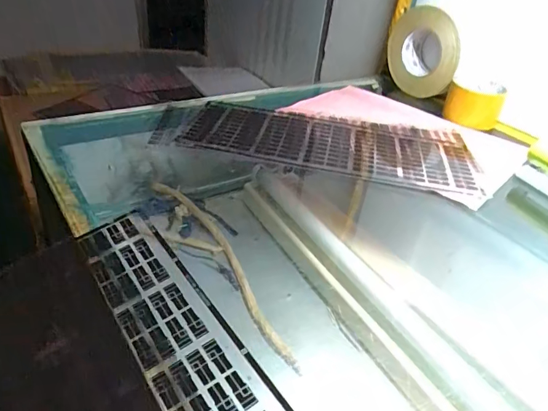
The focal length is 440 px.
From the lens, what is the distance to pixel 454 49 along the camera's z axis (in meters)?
0.672

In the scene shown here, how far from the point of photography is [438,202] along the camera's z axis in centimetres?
90.9

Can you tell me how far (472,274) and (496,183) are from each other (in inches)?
20.91

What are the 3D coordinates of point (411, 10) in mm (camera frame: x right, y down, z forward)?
(229, -325, 736)

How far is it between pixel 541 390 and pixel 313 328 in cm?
67.9

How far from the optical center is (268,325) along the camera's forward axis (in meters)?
0.520

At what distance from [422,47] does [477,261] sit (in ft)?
1.600

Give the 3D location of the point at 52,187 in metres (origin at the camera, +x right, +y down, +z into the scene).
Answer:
(-0.215, -0.017, 0.430)

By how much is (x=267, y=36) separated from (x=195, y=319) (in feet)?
3.355

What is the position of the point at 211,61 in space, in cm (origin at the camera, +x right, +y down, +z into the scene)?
(-20.6, -47.7, 146.5)

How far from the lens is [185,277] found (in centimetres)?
32.4

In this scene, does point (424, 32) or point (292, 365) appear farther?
point (424, 32)

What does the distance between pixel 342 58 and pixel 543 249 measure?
0.635 metres

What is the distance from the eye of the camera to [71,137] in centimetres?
53.9

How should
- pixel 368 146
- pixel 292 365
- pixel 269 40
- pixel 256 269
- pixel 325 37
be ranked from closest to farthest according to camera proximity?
pixel 292 365, pixel 368 146, pixel 256 269, pixel 325 37, pixel 269 40

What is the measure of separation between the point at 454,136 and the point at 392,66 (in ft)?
0.703

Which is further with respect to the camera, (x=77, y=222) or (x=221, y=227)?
(x=221, y=227)

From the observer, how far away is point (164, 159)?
0.683 metres

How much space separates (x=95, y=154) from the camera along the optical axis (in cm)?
60.3

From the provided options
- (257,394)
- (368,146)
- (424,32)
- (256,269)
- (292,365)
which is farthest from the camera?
(424,32)

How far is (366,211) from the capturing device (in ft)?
3.080

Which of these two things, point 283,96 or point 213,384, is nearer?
point 213,384

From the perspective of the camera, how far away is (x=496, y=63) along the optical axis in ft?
2.245
